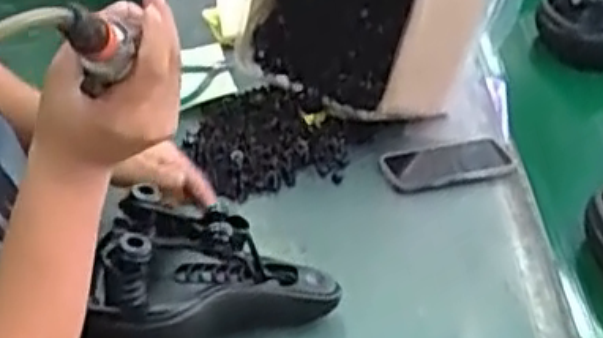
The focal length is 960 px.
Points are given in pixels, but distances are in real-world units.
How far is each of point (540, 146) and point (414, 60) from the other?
397mm

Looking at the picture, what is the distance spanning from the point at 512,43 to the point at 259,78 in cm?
47.2

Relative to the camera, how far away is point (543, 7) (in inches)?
59.20

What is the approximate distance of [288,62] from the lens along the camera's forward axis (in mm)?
1261

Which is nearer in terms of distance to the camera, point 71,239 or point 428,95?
point 71,239

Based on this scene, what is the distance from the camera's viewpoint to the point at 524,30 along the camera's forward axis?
1565 mm

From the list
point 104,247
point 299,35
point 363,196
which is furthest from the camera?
point 299,35

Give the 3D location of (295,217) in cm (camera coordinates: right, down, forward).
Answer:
(-0.7, 5.5, 110.0)

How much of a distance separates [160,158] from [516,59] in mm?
766

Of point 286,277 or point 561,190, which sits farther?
point 561,190

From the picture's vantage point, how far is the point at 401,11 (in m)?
1.165

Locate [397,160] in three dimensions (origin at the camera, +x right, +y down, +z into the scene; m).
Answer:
(0.117, -0.011, 1.200)

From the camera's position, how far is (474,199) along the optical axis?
113.3 cm

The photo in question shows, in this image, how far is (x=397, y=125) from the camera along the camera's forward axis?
3.978 feet

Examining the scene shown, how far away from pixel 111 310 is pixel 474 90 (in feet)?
2.047

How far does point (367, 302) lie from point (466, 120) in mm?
361

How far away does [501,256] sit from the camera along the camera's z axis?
3.422 ft

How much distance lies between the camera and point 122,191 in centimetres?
97.4

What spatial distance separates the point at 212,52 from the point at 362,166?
0.338 m

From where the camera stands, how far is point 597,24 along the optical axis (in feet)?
4.688

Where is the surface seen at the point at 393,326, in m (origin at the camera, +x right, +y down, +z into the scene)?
(0.091, 0.157, 0.971)

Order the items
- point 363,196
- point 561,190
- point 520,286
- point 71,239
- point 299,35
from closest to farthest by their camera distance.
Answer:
point 71,239 < point 520,286 < point 363,196 < point 299,35 < point 561,190

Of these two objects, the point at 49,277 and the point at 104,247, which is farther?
the point at 104,247
